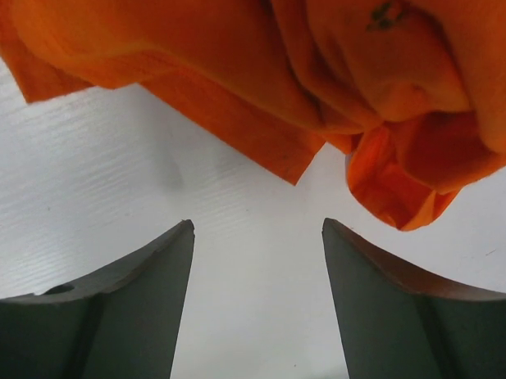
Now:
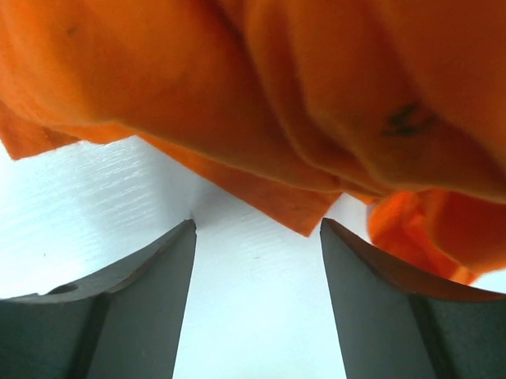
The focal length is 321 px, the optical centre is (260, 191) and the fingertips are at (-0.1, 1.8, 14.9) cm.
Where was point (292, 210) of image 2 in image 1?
[281, 159]
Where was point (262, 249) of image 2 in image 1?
[252, 200]
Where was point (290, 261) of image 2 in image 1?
[280, 214]
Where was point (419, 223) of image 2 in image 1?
[392, 170]
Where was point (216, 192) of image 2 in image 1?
[211, 142]
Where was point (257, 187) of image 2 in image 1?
[250, 136]
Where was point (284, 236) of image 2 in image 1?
[273, 186]
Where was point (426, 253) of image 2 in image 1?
[399, 196]
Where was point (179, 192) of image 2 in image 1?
[177, 143]
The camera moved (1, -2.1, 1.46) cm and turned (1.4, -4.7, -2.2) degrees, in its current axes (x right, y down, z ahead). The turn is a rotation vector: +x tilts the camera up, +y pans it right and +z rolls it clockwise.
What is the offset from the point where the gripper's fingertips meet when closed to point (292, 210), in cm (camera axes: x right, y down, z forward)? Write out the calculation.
In image 1: (281, 159)
Lens distortion: small
Without the rotation = (281, 159) rotated by (-1.4, 4.7, 2.2) degrees = (309, 168)
Shift in y = 168 − 210 = -42 px
Pixels from centre = 168 − 191 = -23 px
Depth = (focal length × move down − pixels from centre × move ahead) ÷ shift = (321 × (-2.1) − (-23) × 1.46) ÷ (-42) = (-674.1 − (-33.58)) ÷ (-42) = -640.52 ÷ (-42) = 15.3 cm
Right of the camera = (x − centre x) × depth ÷ focal length = (292 − 260) × 15.3 ÷ 321 = 1.5 cm
Down from the camera = (y − centre y) × depth ÷ focal length = (210 − 191) × 15.3 ÷ 321 = 0.9 cm
Offset = (right, down, depth) − fingertips = (1.5, 0.9, 15.3) − (-0.1, 1.8, 14.9) = (1.6, -0.9, 0.4) cm
If I closed now, would that point be between the fingertips? maybe
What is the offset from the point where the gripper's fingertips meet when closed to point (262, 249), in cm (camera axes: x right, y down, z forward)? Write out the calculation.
In image 1: (252, 200)
Lens distortion: small
Without the rotation = (252, 200) rotated by (-1.4, 4.7, 2.2) degrees = (278, 208)
Shift in y = 208 − 249 = -41 px
Pixels from centre = 208 − 191 = 17 px
Depth = (focal length × move down − pixels from centre × move ahead) ÷ shift = (321 × (-2.1) − 17 × 1.46) ÷ (-41) = (-674.1 − 24.82) ÷ (-41) = -698.92 ÷ (-41) = 17.0 cm
Right of the camera = (x − centre x) × depth ÷ focal length = (262 − 260) × 17.0 ÷ 321 = 0.1 cm
Down from the camera = (y − centre y) × depth ÷ focal length = (249 − 191) × 17.0 ÷ 321 = 3.1 cm
Offset = (right, down, depth) − fingertips = (0.1, 3.1, 17.0) − (-0.1, 1.8, 14.9) = (0.2, 1.3, 2.1) cm
If I closed now, would that point be between the fingertips? no
